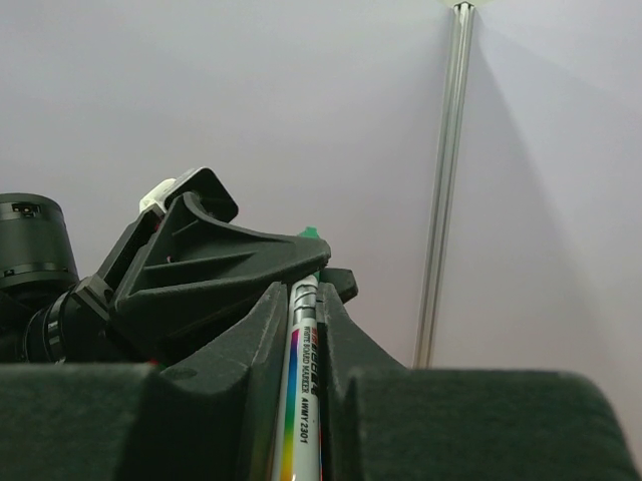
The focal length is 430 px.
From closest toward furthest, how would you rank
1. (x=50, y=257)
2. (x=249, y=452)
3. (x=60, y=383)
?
(x=60, y=383)
(x=249, y=452)
(x=50, y=257)

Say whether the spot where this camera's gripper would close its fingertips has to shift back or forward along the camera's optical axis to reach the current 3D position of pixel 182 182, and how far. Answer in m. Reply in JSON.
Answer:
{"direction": "forward", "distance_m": 0.123}

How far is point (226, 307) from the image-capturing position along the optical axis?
162 mm

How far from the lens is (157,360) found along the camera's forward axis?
0.17m

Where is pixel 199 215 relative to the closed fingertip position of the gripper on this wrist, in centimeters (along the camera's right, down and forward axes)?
(-5.4, -3.1, 6.2)

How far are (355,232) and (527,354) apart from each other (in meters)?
0.38

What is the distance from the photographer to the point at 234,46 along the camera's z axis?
693 mm

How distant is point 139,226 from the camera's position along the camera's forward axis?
0.22 metres

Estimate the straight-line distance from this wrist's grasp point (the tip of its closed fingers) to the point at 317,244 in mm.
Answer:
26

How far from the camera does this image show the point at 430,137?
90.0 cm

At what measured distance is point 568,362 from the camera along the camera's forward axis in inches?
28.15

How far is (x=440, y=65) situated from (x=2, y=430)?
3.175 ft

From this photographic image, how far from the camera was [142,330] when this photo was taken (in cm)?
16.8

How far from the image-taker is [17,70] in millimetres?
593

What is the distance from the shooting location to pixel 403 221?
901 millimetres

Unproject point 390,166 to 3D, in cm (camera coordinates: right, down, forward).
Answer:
(14.0, -14.8, 86.4)

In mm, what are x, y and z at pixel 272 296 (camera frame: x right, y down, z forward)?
(-15, 17, 130)

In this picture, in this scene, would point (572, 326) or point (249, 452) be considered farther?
point (572, 326)

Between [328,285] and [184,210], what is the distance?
0.11 m

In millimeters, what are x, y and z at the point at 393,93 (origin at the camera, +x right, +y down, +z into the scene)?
(143, -289, 843)

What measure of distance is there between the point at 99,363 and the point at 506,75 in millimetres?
852

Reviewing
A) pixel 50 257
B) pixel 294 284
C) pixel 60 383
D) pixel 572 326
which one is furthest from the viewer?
pixel 572 326

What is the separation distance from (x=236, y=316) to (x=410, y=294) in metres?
0.81

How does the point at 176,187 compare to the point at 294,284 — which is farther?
the point at 176,187

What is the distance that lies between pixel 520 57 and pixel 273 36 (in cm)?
45.5

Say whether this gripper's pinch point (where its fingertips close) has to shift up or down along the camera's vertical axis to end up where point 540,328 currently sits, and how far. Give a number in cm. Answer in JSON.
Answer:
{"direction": "down", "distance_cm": 13.6}
